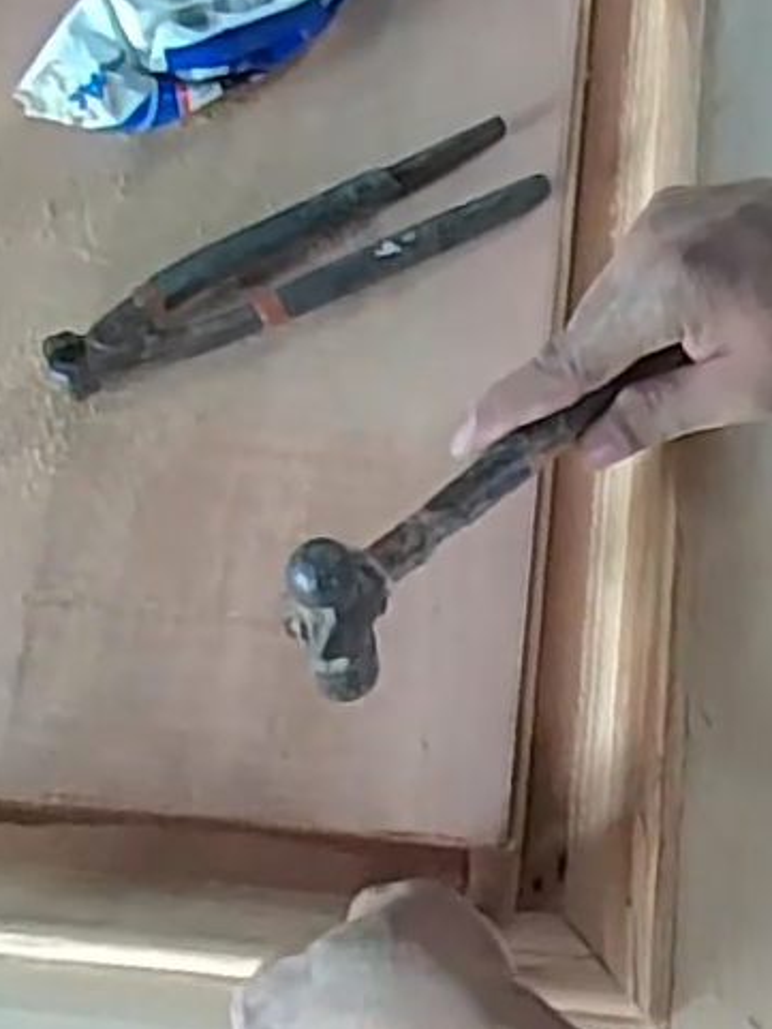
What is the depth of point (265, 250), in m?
0.55
